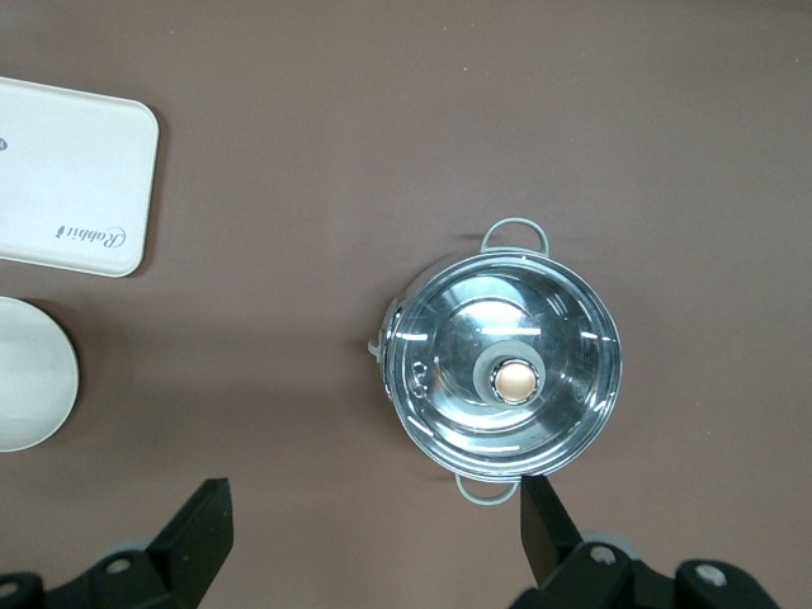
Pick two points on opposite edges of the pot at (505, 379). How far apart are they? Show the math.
Real size ≈ 24.4 cm
Edges: (405, 427), (599, 298)
Apparent size = √((599 - 405)² + (427 - 298)²) = 233 px
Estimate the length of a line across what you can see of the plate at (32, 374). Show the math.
Real size ≈ 17.1 cm
Edges: (39, 310), (39, 442)
Apparent size = 442 - 310 = 132 px
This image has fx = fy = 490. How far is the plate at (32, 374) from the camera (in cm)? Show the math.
Distance = focal length × real size / apparent size = 490 × 17.1 / 132 = 63.5 cm
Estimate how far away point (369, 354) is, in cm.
63.6
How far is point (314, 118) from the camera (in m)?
0.612
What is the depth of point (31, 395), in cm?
63.2
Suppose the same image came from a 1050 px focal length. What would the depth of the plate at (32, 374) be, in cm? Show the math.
Distance = focal length × real size / apparent size = 1050 × 17.1 / 132 = 136.0 cm
